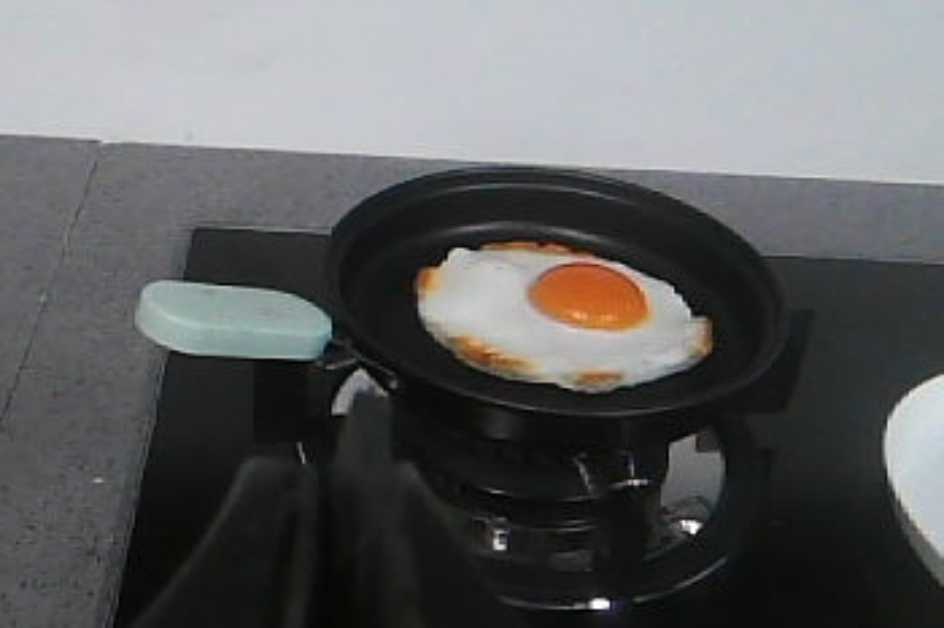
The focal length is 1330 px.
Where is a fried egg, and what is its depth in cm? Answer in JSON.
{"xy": [529, 311], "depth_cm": 48.1}
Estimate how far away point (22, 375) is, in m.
0.560
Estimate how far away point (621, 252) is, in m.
0.531
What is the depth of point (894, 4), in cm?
71.7
